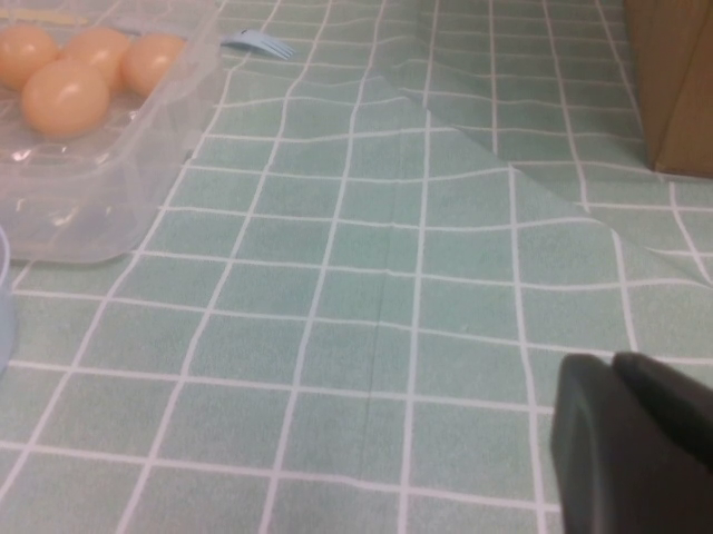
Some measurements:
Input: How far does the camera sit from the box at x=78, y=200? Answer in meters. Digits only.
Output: 0.312
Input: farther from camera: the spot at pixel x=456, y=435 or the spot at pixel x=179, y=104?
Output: spot at pixel x=179, y=104
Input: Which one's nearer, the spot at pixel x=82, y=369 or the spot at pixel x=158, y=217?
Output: spot at pixel x=82, y=369
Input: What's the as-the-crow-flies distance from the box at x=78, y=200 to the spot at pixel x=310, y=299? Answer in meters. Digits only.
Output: 0.116
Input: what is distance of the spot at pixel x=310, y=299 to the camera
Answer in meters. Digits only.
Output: 0.313
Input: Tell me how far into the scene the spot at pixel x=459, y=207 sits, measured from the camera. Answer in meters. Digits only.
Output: 0.362
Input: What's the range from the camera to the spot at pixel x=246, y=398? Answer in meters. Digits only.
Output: 0.269
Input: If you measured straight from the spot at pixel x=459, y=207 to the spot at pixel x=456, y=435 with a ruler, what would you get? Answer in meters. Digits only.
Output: 0.148
